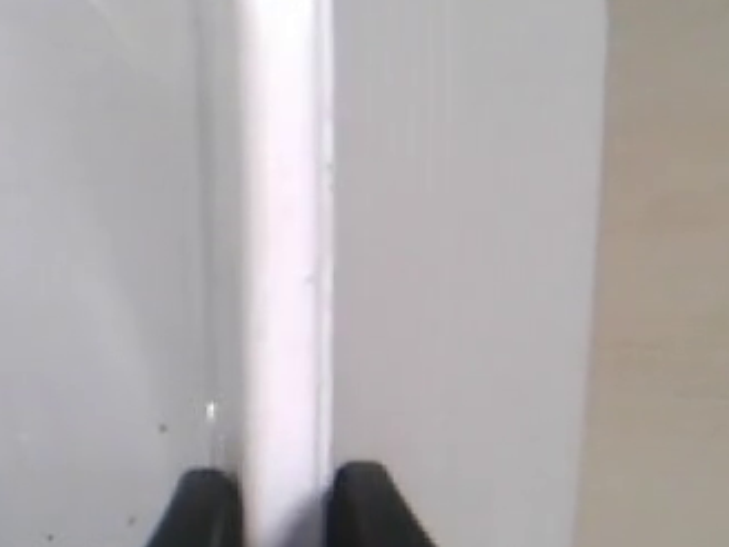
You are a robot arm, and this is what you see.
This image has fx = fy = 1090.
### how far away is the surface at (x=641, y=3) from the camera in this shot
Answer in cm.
32.6 cm

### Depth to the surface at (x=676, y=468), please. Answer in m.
0.279 m

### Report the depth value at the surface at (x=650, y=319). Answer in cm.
29.5 cm

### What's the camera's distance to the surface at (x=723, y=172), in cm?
29.4 cm

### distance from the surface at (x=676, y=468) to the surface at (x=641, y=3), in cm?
13.5 cm

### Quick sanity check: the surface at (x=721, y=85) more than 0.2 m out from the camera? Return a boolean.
true

